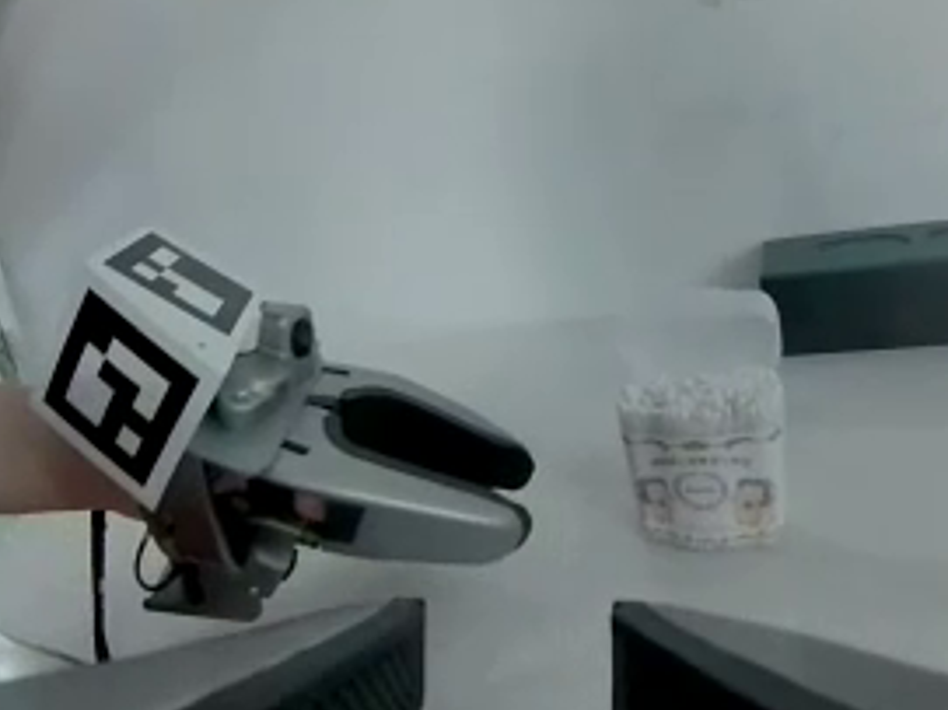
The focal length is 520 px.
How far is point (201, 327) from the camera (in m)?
0.166
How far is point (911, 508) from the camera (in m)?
0.208
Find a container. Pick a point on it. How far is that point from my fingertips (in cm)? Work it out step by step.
Where the fingertips would meet: pixel (474, 580), depth ≈ 10.7 cm
Container: pixel (708, 459), depth ≈ 20.7 cm
Forward = object depth - fingertip depth = 20.7 - 10.7 = 10.0 cm
Right of the fingertips ≈ 9.0 cm
Down from the fingertips ≈ 0.0 cm
Total distance = √(forward² + right² + down²) = √(10.0² + 9.0² + 0.0²) = 13.5 cm
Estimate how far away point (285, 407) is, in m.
0.201
